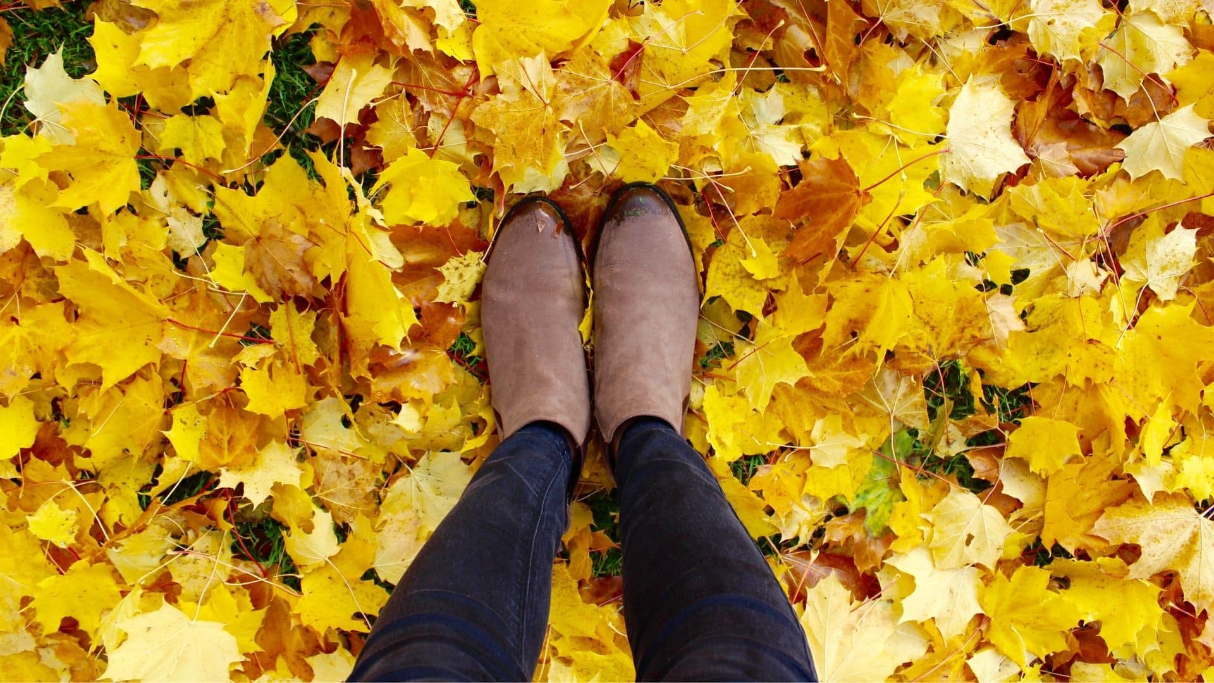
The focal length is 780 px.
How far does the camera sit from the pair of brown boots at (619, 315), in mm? Its depth is about 729 millimeters.
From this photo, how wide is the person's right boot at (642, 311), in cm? Something like 9.4 centimeters.
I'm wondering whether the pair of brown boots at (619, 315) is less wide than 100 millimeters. no
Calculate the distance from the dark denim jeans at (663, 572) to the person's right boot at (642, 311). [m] ~0.275 meters
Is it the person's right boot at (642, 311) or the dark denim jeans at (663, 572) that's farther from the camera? The person's right boot is deeper.
